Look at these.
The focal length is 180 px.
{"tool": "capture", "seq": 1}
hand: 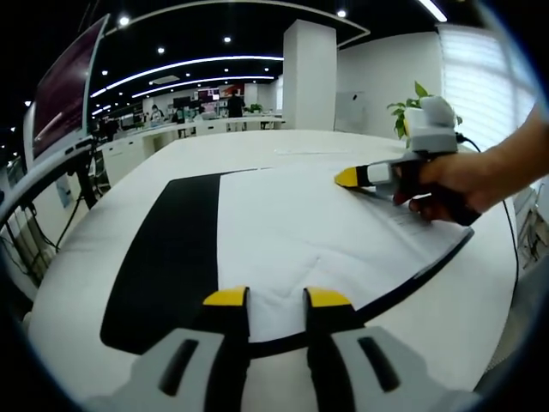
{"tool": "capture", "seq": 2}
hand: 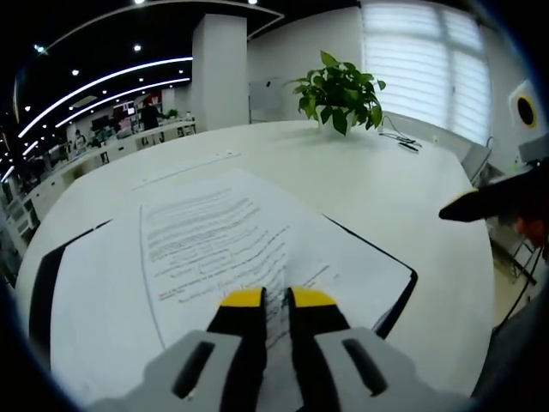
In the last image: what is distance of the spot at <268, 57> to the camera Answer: 9 ft
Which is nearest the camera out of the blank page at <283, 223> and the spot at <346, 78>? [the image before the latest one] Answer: the blank page at <283, 223>
